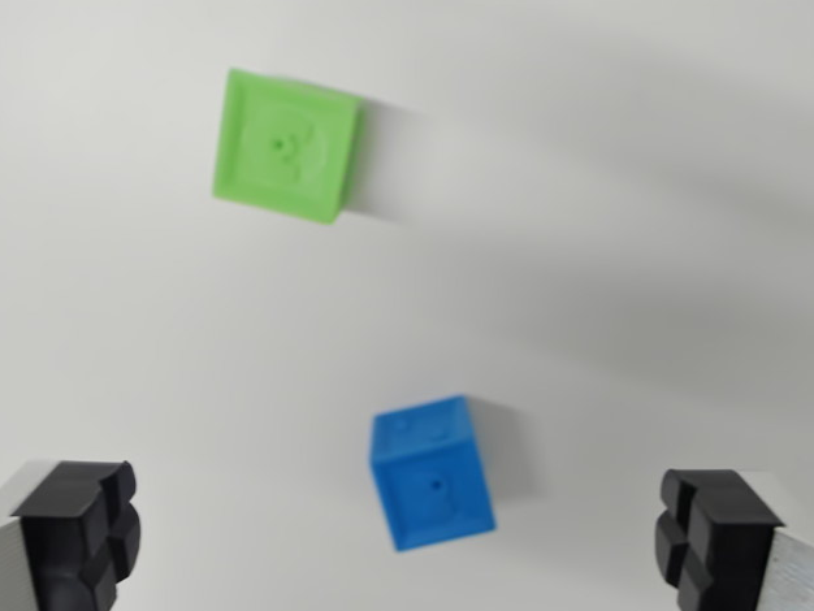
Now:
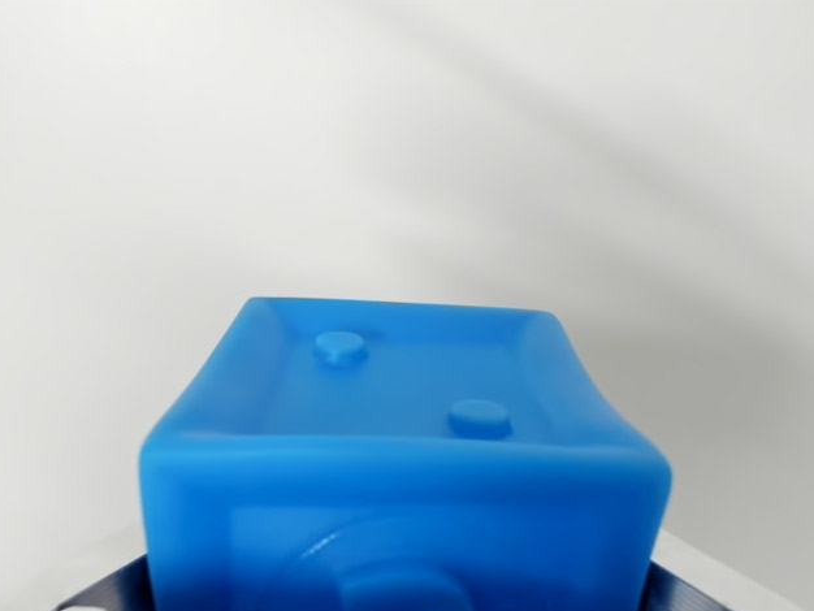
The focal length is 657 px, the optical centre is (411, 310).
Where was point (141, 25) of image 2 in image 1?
[225, 291]
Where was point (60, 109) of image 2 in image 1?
[186, 349]
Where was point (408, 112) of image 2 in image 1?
[398, 303]
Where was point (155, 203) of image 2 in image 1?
[253, 391]
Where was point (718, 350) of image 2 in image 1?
[641, 405]
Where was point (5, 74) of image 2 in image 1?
[150, 337]
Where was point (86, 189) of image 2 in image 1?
[210, 392]
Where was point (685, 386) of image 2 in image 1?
[626, 433]
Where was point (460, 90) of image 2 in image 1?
[428, 283]
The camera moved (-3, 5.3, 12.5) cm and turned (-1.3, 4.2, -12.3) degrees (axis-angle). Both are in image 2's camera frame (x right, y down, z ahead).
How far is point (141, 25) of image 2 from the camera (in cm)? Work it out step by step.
Same point in image 1: (225, 291)
Lens distortion: small
Corrected for the turn = (225, 291) rotated by (1.3, -4.2, 12.3) degrees = (182, 230)
Parallax in y = 230 - 25 = 205 px
Pixels from centre = 230 - 310 = -80 px
Depth = (focal length * move down - pixels from centre * move ahead) / parallax = (657 * 5.3 - (-80) * 12.5) / 205 = (3482.1 - (-1000)) / 205 = 4482.1 / 205 = 21.9 cm
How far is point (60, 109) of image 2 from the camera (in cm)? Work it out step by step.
Same point in image 1: (186, 349)
Lens distortion: small
Corrected for the turn = (186, 349) rotated by (1.3, -4.2, 12.3) degrees = (129, 280)
Parallax in y = 280 - 109 = 171 px
Pixels from centre = 280 - 310 = -30 px
Depth = (focal length * move down - pixels from centre * move ahead) / parallax = (657 * 5.3 - (-30) * 12.5) / 171 = (3482.1 - (-375)) / 171 = 3857.1 / 171 = 22.6 cm
